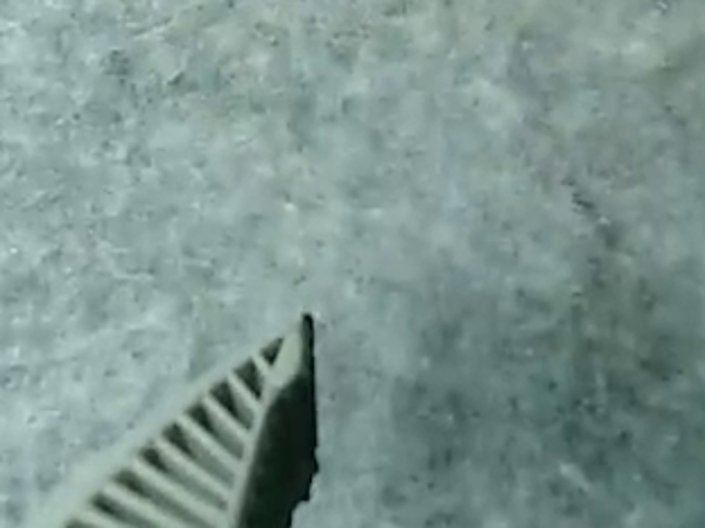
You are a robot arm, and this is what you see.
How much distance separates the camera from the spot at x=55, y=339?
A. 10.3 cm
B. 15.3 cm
B.
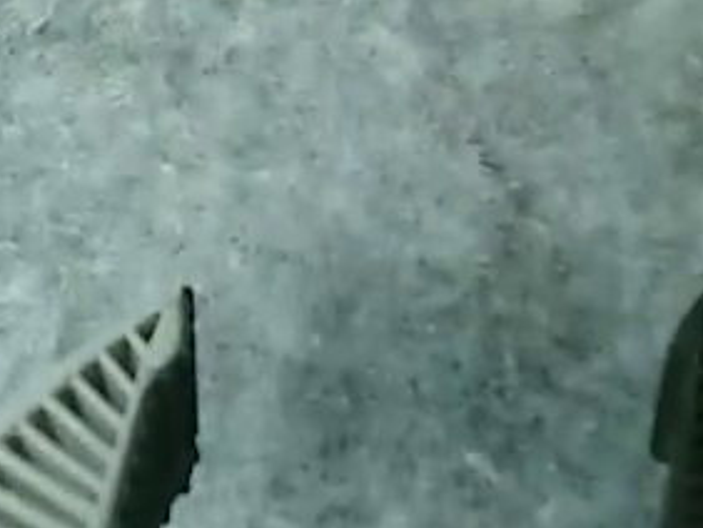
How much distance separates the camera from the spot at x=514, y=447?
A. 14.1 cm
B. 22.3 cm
A.
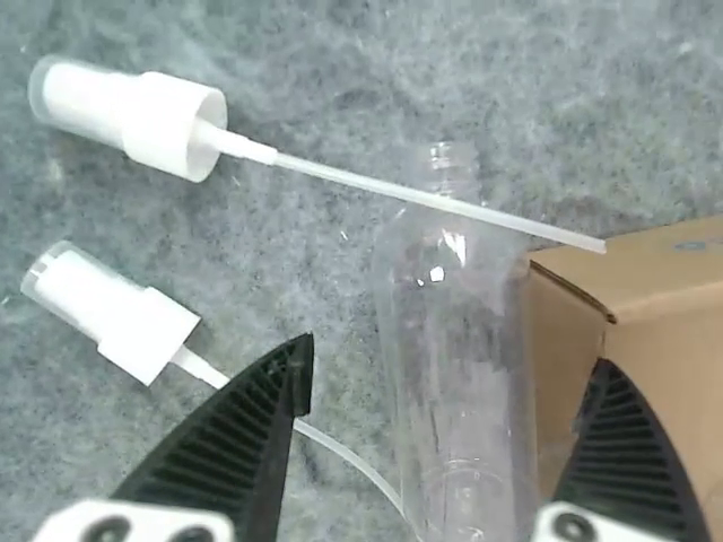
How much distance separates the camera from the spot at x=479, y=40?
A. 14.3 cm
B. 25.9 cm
A.
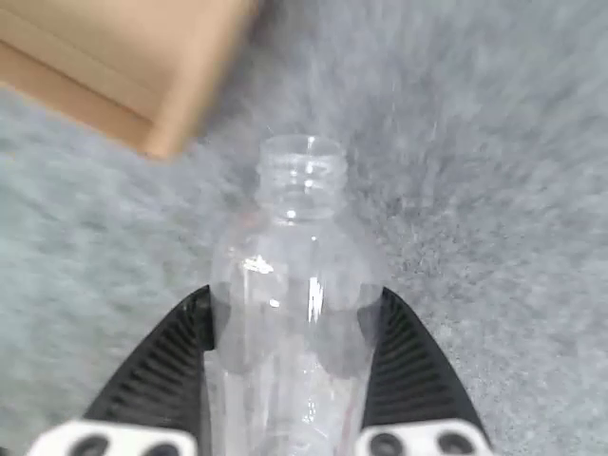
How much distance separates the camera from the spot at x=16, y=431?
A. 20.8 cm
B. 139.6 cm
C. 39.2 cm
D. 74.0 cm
A.
